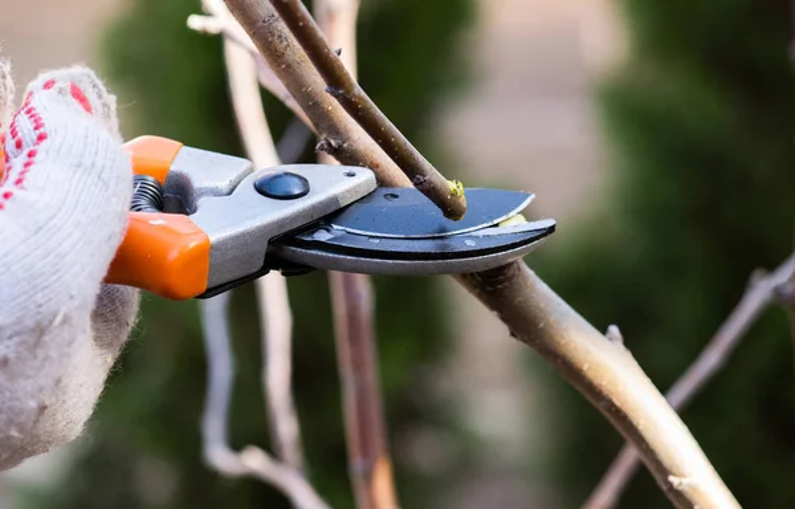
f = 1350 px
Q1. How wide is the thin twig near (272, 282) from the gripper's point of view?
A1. 1.1 cm.

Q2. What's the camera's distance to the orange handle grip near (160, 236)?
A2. 37.0 cm.

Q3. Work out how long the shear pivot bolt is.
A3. 1.6 cm.

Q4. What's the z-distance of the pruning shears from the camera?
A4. 39.2 cm.

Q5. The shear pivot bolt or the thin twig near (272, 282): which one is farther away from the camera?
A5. The thin twig.

